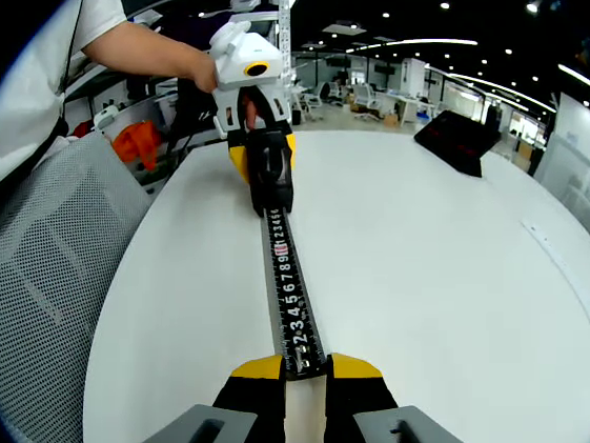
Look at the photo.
Question: Could you estimate how far the spot at pixel (351, 197) is from the camera?
a: 71 centimeters
b: 44 centimeters
c: 114 centimeters
d: 27 centimeters
Answer: d

Question: How far away does the spot at pixel (392, 323) sit from the point where this was shot?
a: 29 centimeters
b: 14 centimeters
c: 64 centimeters
Answer: b

Question: When you look at this photo, can you tell me which of the two, the spot at pixel (305, 243) or the spot at pixel (391, 111), is positioned farther away from the camera that took it?
a: the spot at pixel (305, 243)
b: the spot at pixel (391, 111)
Answer: b

Question: the depth at the spot at pixel (409, 294)?
a: 72 centimeters
b: 33 centimeters
c: 16 centimeters
d: 7 centimeters
Answer: c

Question: Distance of the spot at pixel (392, 323) relative to the spot at pixel (400, 64)?
a: 607 centimeters
b: 287 centimeters
c: 1285 centimeters
Answer: a

